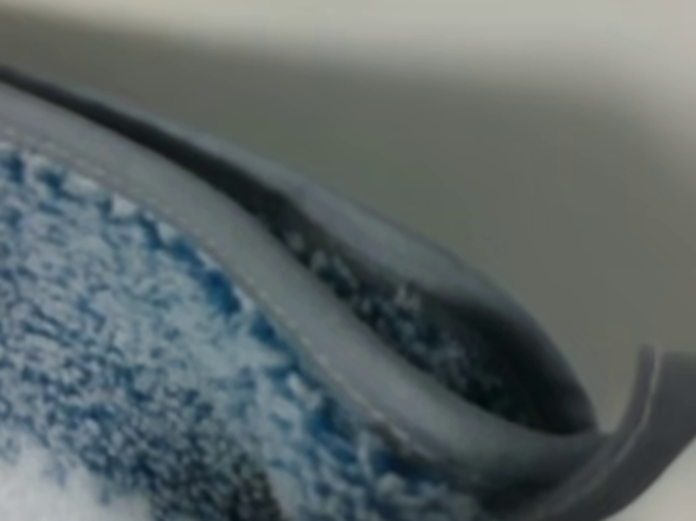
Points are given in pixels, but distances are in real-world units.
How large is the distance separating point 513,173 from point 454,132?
13mm

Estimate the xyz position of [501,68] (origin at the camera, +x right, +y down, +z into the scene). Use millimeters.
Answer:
(25, -32, 156)

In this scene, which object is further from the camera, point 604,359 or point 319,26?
point 604,359

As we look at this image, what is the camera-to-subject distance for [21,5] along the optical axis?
0.483 ft

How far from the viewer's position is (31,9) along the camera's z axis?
148 mm

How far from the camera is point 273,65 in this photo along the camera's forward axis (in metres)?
0.153

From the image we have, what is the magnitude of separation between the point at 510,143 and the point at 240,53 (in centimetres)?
4.8

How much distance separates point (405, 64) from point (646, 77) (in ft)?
0.133

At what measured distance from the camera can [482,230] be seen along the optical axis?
0.549ft

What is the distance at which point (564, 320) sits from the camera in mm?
175

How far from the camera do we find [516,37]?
155mm

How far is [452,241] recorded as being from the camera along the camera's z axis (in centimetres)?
16.7

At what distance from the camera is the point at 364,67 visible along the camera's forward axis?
0.155 m

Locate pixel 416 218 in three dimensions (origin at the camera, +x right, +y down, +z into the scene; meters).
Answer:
(0.012, -0.007, 0.165)

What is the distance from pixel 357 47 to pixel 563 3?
0.111 feet

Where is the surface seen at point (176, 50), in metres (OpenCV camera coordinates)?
(-0.028, -0.034, 0.151)

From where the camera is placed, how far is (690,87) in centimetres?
16.0

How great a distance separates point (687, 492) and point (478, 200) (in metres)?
0.080
